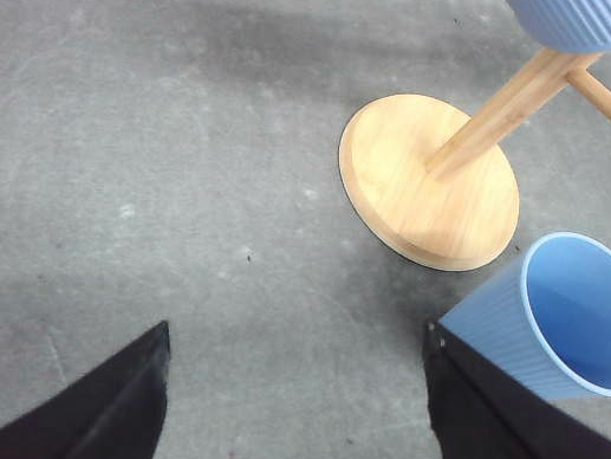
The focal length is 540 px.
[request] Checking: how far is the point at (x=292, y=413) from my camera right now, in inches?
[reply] 12.2 in.
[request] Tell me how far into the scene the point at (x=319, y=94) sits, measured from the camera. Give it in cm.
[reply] 42.3 cm.
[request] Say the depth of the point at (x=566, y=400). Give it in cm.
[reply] 37.9 cm.
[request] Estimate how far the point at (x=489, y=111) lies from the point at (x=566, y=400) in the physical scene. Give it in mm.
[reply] 205 mm.
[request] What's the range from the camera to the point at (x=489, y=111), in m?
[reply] 0.350 m.
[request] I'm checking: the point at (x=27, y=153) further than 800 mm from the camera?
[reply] No.
